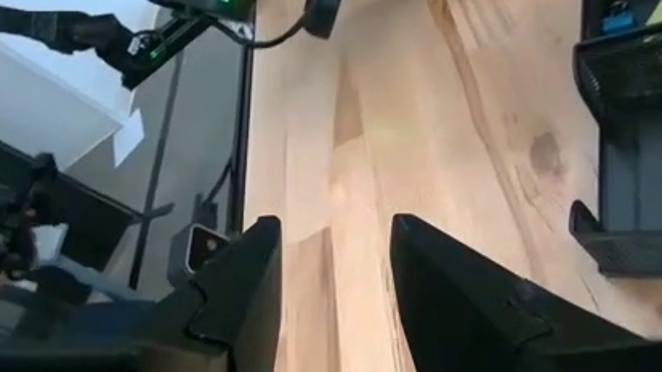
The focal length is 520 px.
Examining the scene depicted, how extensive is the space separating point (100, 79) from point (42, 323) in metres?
1.926

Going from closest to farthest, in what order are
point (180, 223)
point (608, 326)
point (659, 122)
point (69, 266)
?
1. point (608, 326)
2. point (659, 122)
3. point (69, 266)
4. point (180, 223)

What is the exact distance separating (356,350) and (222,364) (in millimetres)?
290

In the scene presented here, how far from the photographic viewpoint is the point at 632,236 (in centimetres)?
22.5

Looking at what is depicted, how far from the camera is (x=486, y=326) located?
0.069 meters

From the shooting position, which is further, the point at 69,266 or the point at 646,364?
the point at 69,266

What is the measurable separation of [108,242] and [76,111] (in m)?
1.024

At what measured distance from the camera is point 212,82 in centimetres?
260.0

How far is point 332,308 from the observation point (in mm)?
354

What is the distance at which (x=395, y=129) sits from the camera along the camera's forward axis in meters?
0.396

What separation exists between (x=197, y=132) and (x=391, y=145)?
2171 millimetres

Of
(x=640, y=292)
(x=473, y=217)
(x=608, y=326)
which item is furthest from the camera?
(x=473, y=217)

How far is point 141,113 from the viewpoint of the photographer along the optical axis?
303.2cm

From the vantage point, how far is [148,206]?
7.897 feet

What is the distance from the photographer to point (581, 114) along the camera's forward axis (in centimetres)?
30.7

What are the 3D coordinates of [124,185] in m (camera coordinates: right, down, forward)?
(-1.096, -0.004, 2.685)

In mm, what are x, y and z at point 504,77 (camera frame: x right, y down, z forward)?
(116, -73, 354)

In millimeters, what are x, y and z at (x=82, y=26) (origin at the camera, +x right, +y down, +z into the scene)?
(-360, -230, 712)

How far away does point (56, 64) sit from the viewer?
274.3cm

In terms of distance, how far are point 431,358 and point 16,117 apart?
3282mm

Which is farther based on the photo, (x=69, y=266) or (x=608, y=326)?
(x=69, y=266)

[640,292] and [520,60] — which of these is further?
[520,60]
